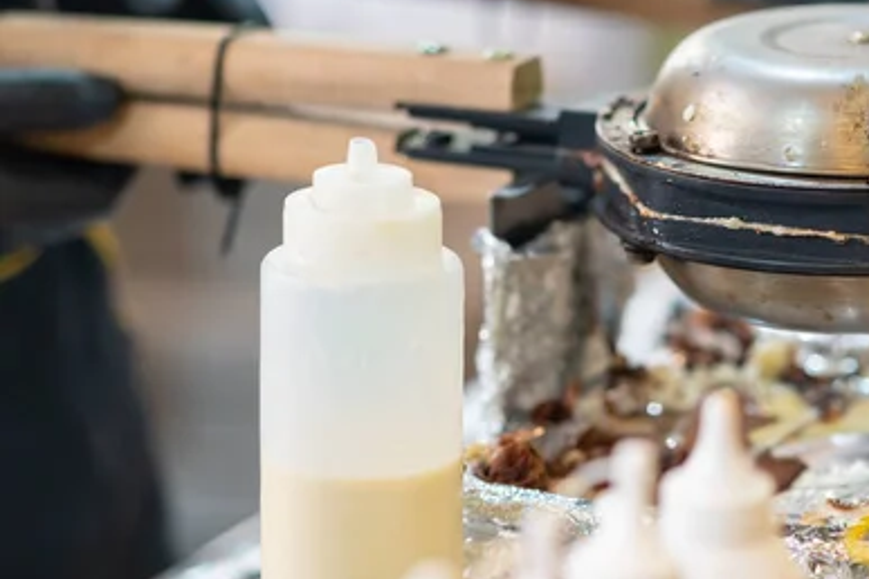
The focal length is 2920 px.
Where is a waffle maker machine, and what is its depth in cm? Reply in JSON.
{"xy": [827, 173], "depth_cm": 88.6}
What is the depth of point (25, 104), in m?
1.116
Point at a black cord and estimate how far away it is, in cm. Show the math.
Location: (214, 140)
Endpoints: (225, 254), (230, 28)
Size in the image = sqrt((230 - 225)^2 + (254 - 28)^2) = 226 px
Physical size: about 8.9 cm
Distance from the camera = focal length * physical size / size in the image = 2920 * 8.9 / 226 = 115.0 cm
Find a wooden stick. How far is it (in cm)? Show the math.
Location: (252, 146)
Endpoints: (28, 138), (508, 178)
Size in the image = sqrt((508 - 28)^2 + (178 - 138)^2) = 482 px
Physical size: about 18.3 cm
Distance from the camera = focal length * physical size / size in the image = 2920 * 18.3 / 482 = 110.9 cm
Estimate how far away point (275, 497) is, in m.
0.816
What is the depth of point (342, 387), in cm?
80.3
